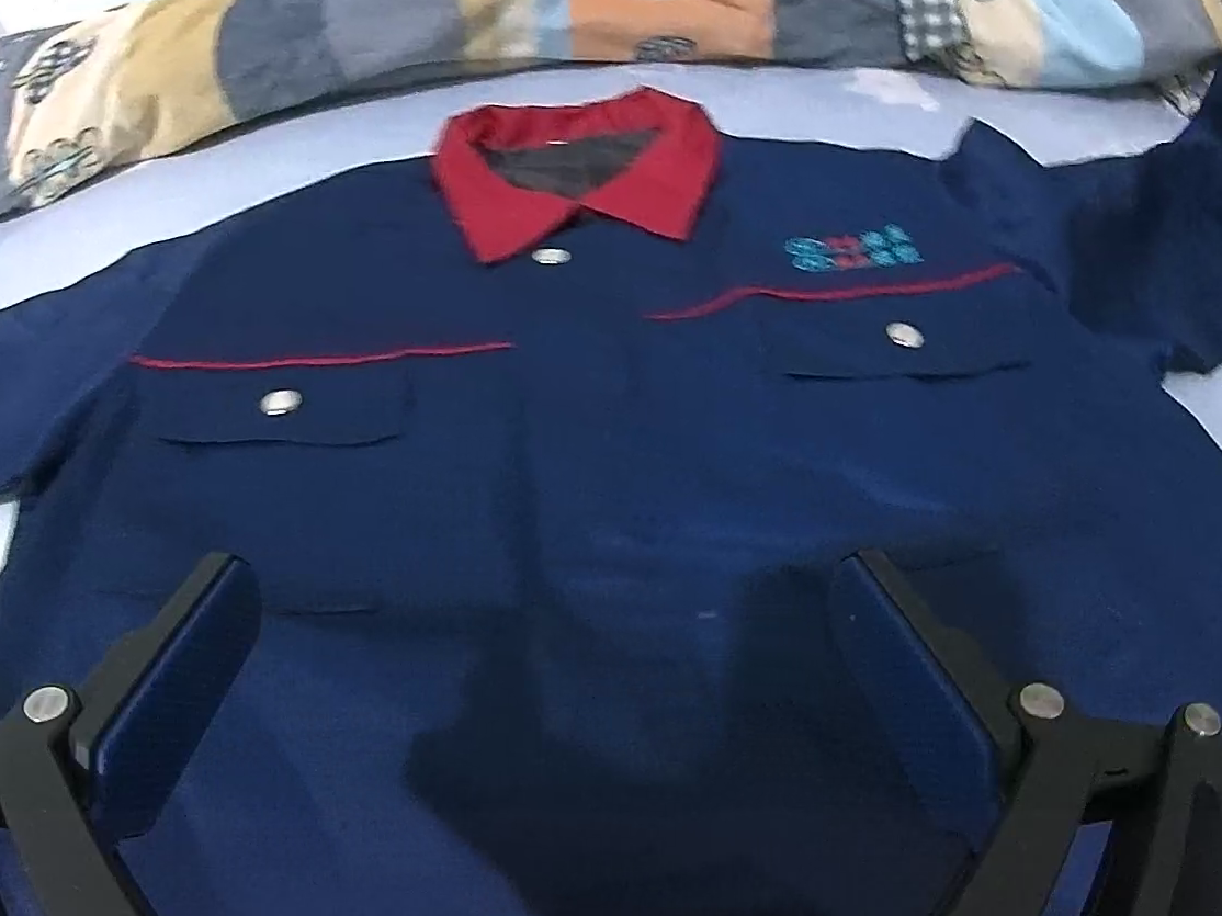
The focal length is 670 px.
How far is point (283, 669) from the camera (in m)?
0.186
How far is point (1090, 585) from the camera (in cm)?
16.6
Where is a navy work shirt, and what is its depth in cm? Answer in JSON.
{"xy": [543, 418], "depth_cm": 25.6}
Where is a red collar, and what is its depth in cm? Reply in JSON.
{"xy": [659, 195], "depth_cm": 35.1}
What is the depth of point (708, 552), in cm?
20.6
